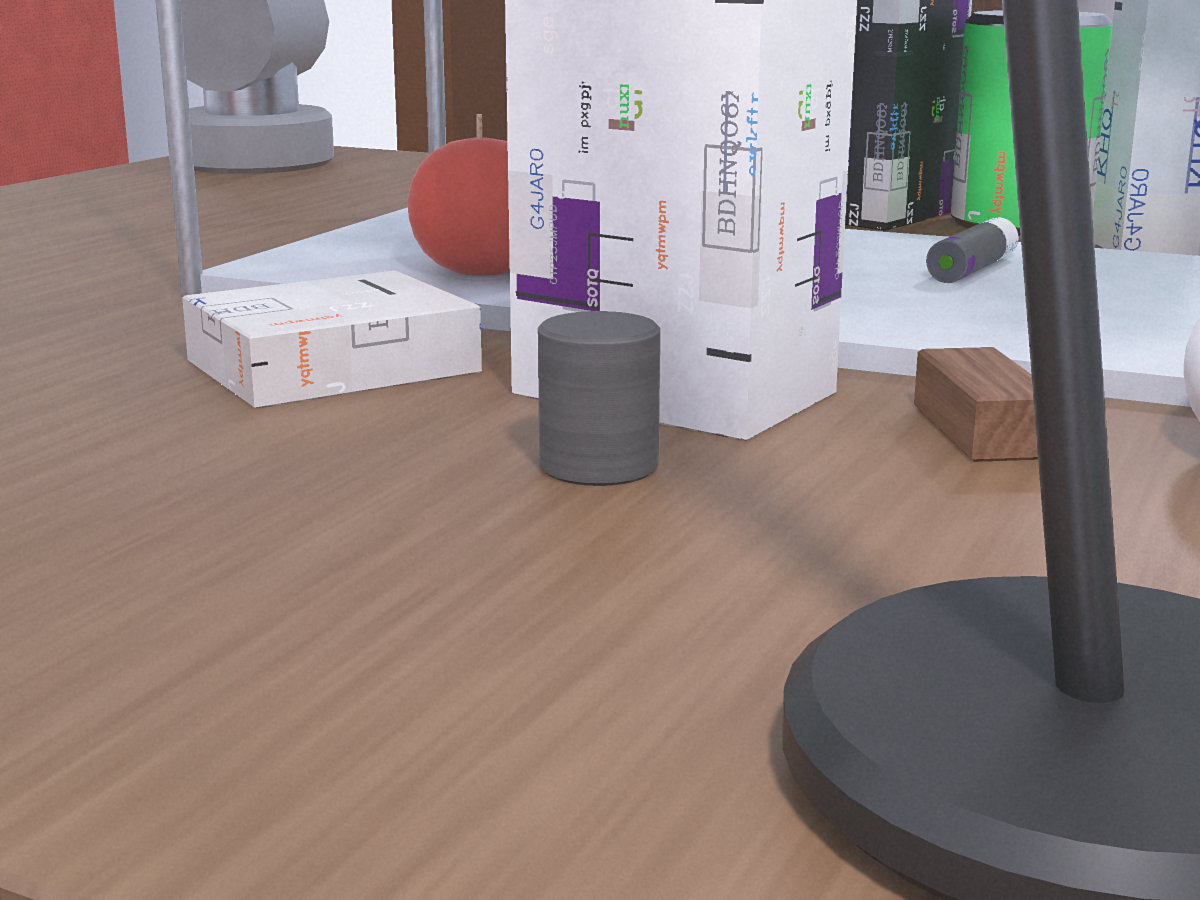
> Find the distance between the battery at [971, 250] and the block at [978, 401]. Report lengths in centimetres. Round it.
Just about 21 centimetres.
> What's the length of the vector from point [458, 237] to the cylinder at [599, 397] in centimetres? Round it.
Straight line: 22 centimetres.
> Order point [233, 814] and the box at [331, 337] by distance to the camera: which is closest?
point [233, 814]
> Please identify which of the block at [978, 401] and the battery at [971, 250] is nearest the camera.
Closer: the block
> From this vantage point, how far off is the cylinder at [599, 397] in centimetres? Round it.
Roughly 43 centimetres from the viewpoint.
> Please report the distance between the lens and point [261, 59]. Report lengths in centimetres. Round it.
98 centimetres from the camera.
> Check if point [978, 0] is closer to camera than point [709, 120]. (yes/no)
No
